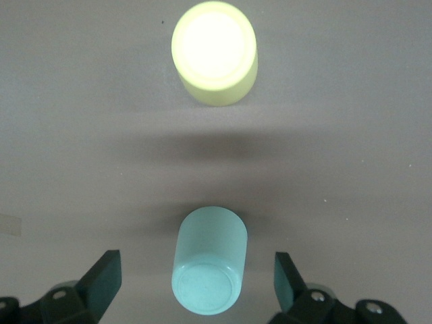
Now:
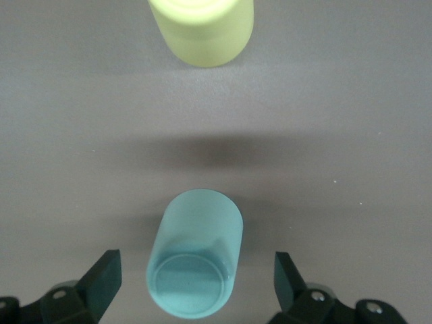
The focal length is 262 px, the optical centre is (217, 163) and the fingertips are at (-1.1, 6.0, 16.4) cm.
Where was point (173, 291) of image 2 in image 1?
[192, 293]
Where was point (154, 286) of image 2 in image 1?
[178, 289]
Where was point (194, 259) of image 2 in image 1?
[209, 268]
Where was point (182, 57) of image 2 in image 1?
[198, 99]
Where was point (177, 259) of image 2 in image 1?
[196, 268]
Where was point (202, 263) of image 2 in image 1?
[215, 271]
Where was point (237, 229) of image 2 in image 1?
[242, 240]
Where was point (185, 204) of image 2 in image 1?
[199, 220]
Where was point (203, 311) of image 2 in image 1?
[217, 309]
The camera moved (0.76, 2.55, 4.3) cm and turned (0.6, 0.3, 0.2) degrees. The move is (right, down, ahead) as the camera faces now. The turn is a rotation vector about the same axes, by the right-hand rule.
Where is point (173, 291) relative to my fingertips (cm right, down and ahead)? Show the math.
In image 1: (192, 293)
Lens distortion: small
Without the rotation = (192, 293) rotated by (-0.6, -0.3, -0.2) degrees = (191, 297)
Parallax in x = 191 - 173 = 18 px
Pixels from centre = 191 - 217 = -26 px
Depth = (focal length * move right - pixels from centre * move ahead) / parallax = (262 * 0.76 - (-26) * 4.3) / 18 = (199.12 - (-111.8)) / 18 = 310.92 / 18 = 17.3 cm
Right of the camera = (x - centre x) * depth / focal length = (173 - 217) * 17.3 / 262 = -2.9 cm
Down from the camera = (y - centre y) * depth / focal length = (291 - 163) * 17.3 / 262 = 8.5 cm
From the fingertips = (right, down, depth) - fingertips = (-2.9, 8.5, 17.3) - (-1.1, 6.0, 16.4) = (-1.8, 2.5, 0.9) cm
Between the fingers? no
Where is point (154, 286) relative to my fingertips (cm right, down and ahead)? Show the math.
In image 1: (178, 289)
Lens distortion: small
Without the rotation = (178, 289) rotated by (-0.6, -0.3, -0.2) degrees = (177, 293)
Parallax in x = 177 - 154 = 23 px
Pixels from centre = 177 - 217 = -40 px
Depth = (focal length * move right - pixels from centre * move ahead) / parallax = (262 * 0.76 - (-40) * 4.3) / 23 = (199.12 - (-172)) / 23 = 371.12 / 23 = 16.1 cm
Right of the camera = (x - centre x) * depth / focal length = (154 - 217) * 16.1 / 262 = -3.9 cm
Down from the camera = (y - centre y) * depth / focal length = (286 - 163) * 16.1 / 262 = 7.6 cm
From the fingertips = (right, down, depth) - fingertips = (-3.9, 7.6, 16.1) - (-1.1, 6.0, 16.4) = (-2.8, 1.6, -0.3) cm
Between the fingers? maybe
